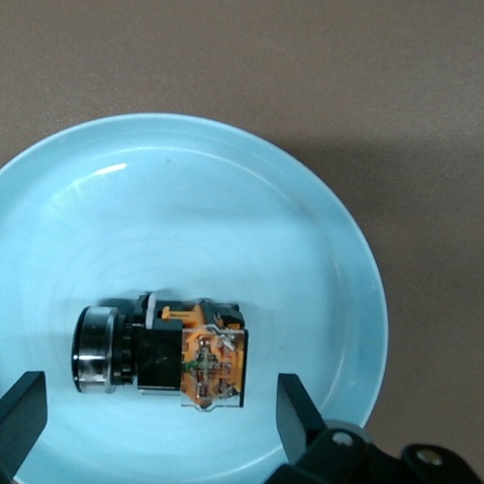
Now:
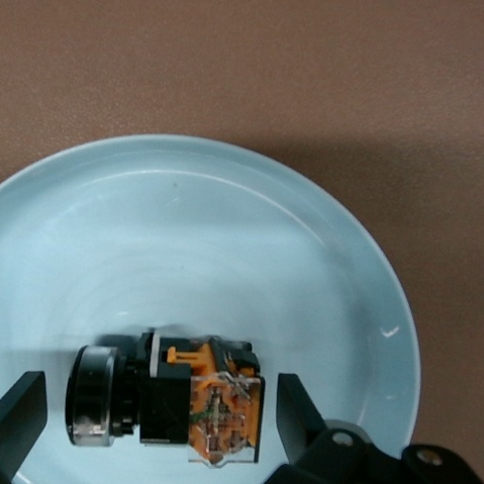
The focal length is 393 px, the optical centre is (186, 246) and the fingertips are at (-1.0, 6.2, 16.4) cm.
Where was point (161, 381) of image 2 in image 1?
[156, 333]
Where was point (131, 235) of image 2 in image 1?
[130, 207]
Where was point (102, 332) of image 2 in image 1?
[104, 296]
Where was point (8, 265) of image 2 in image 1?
[18, 235]
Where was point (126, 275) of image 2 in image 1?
[125, 243]
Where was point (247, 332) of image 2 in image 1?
[235, 296]
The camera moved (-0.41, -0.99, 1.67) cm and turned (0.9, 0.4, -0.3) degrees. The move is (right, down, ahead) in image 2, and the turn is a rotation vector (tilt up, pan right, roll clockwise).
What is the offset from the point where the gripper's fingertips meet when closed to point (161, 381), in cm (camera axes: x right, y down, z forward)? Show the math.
In image 1: (156, 333)
Lens distortion: small
Without the rotation = (156, 333) rotated by (-0.9, -0.4, 0.3) degrees = (153, 339)
Disparity in y = 339 - 381 = -42 px
Pixels from centre = 339 - 246 = 93 px
Depth = (focal length × move down - pixels from centre × move ahead) / disparity = (393 × (-0.99) - 93 × 1.67) / (-42) = (-389.07 - 155.31) / (-42) = -544.38 / (-42) = 13.0 cm
Right of the camera = (x - centre x) × depth / focal length = (161 - 186) × 13.0 / 393 = -0.8 cm
Down from the camera = (y - centre y) × depth / focal length = (381 - 246) × 13.0 / 393 = 4.5 cm
From the fingertips = (right, down, depth) - fingertips = (-0.8, 4.5, 13.0) - (-1.0, 6.2, 16.4) = (0.2, -1.7, -3.4) cm
Between the fingers? no
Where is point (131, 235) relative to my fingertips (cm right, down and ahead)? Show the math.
In image 1: (130, 207)
Lens distortion: small
Without the rotation = (130, 207) rotated by (-0.9, -0.4, 0.3) degrees = (127, 213)
Disparity in y = 213 - 235 = -22 px
Pixels from centre = 213 - 246 = -33 px
Depth = (focal length × move down - pixels from centre × move ahead) / disparity = (393 × (-0.99) - (-33) × 1.67) / (-22) = (-389.07 - (-55.11)) / (-22) = -333.96 / (-22) = 15.2 cm
Right of the camera = (x - centre x) × depth / focal length = (131 - 186) × 15.2 / 393 = -2.1 cm
Down from the camera = (y - centre y) × depth / focal length = (235 - 246) × 15.2 / 393 = -0.4 cm
From the fingertips = (right, down, depth) - fingertips = (-2.1, -0.4, 15.2) - (-1.0, 6.2, 16.4) = (-1.1, -6.6, -1.2) cm
Between the fingers? no
